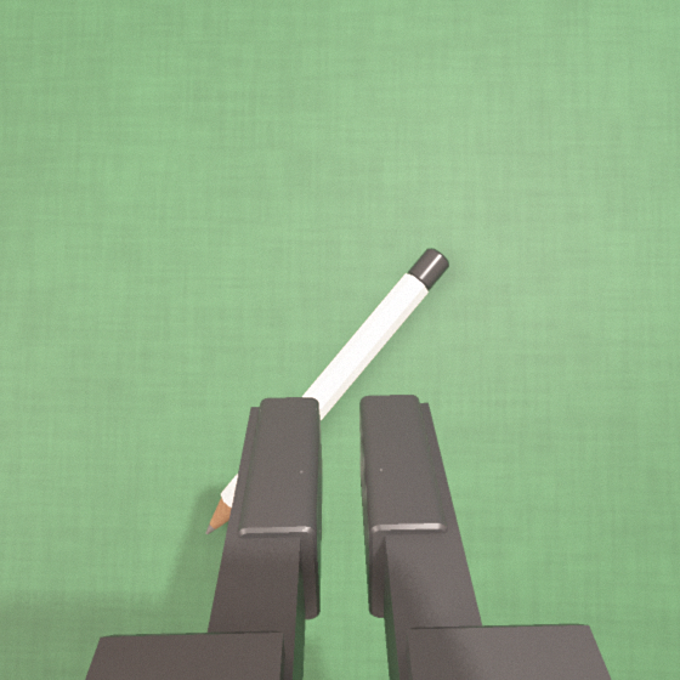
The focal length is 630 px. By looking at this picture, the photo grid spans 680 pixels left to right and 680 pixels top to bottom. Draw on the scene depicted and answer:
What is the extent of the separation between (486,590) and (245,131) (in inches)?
7.04

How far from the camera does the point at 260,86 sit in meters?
0.223

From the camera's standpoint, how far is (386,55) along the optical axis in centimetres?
22.3

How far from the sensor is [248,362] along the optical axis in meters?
0.217

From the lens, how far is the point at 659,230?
21.7cm

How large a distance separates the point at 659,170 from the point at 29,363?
9.05 inches

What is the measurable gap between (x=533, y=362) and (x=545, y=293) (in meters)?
0.024

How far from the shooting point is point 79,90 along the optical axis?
0.225 meters

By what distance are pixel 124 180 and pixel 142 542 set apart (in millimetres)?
126

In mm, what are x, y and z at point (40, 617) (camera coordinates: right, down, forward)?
(-102, 94, 213)

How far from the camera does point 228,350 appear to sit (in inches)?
8.56

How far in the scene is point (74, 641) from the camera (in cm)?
21.2

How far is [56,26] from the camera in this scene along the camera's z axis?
22.7 cm

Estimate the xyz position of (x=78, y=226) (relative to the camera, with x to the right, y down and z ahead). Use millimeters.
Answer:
(-93, -40, 222)
